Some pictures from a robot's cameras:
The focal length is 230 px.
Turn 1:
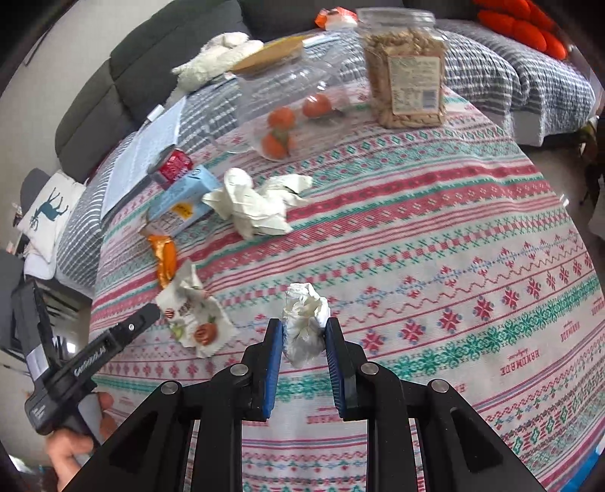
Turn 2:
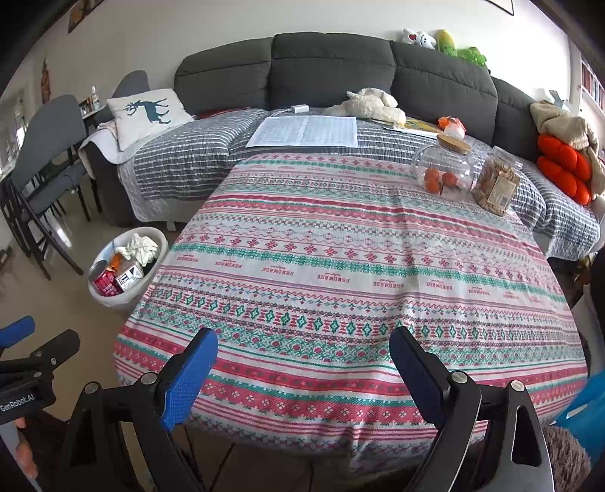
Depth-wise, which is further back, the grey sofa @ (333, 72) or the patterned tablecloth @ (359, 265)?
The grey sofa.
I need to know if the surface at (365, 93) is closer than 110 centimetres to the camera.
Yes.
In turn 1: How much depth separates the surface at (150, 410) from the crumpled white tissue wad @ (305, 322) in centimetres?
6.7 centimetres.
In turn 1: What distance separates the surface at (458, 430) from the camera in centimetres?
4.5 centimetres.
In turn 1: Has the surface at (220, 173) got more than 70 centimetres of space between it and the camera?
No.
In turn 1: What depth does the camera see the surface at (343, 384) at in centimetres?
7.0 centimetres.
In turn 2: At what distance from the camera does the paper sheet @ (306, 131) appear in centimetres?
57.1 centimetres.
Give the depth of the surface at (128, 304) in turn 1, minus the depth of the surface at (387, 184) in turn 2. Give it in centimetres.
-18.9 centimetres.
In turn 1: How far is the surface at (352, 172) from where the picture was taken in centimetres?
21.5 centimetres.
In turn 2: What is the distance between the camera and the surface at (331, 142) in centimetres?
53.1 centimetres.
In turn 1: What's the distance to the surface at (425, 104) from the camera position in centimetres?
18.5 centimetres.
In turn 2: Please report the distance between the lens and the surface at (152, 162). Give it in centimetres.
62.8 centimetres.
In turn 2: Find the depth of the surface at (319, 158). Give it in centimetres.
52.7 centimetres.
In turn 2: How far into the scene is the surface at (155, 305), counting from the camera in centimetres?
25.8 centimetres.
